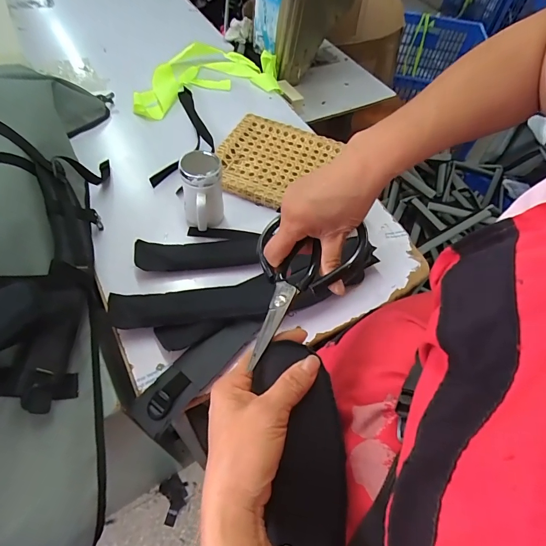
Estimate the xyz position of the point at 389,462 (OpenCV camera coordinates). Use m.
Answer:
(0.081, 0.131, 0.247)

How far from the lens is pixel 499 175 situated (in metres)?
1.297

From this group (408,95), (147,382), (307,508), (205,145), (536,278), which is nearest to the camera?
(536,278)

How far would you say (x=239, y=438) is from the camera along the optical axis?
0.239 m

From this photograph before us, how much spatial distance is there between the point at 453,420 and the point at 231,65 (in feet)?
3.559

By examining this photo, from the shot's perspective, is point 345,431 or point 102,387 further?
point 102,387

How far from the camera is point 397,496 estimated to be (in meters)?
0.201

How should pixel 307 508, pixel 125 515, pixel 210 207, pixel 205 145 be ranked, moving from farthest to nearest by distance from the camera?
pixel 125 515
pixel 205 145
pixel 210 207
pixel 307 508

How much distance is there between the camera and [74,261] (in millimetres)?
575

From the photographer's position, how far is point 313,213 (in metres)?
0.309

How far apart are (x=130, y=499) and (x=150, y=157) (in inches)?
38.37

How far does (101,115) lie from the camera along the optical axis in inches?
34.29

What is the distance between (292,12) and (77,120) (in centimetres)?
59.2

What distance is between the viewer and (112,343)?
59.0 centimetres

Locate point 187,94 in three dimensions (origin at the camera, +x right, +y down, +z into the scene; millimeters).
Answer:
(-225, -470, 944)

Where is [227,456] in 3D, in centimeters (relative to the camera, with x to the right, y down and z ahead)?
(-3.0, 12.1, 23.5)

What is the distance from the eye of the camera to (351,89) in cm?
114.6

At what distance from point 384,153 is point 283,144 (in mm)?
578

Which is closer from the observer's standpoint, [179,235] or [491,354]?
[491,354]

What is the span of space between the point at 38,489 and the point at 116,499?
767 mm

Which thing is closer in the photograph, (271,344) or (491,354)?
(491,354)

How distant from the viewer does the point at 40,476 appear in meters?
0.434

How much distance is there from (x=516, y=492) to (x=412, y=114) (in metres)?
0.307
